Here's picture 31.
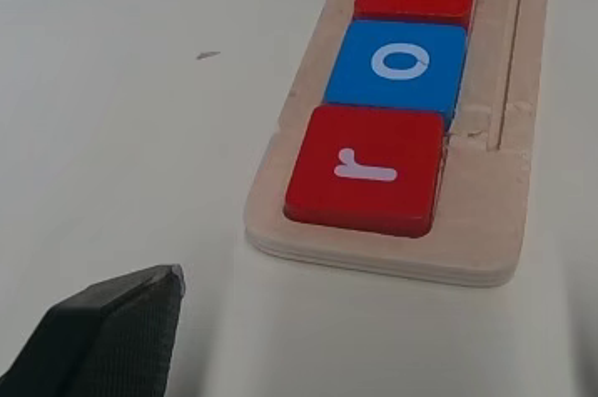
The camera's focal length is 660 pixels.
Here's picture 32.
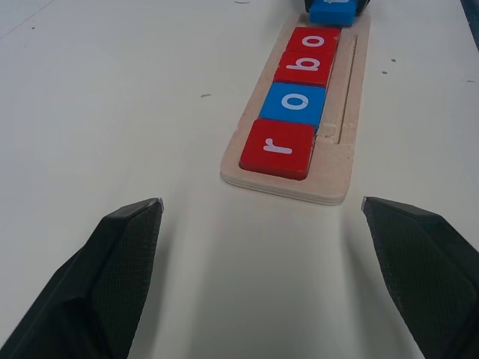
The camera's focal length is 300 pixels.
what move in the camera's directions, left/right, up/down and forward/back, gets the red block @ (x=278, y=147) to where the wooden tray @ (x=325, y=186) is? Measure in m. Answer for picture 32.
Right: 0.02 metres / down: 0.02 metres / back: 0.01 metres
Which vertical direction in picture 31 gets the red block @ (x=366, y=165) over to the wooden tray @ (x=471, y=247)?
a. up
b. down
b
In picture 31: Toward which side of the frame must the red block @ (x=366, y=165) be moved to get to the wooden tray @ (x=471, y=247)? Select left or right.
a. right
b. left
a
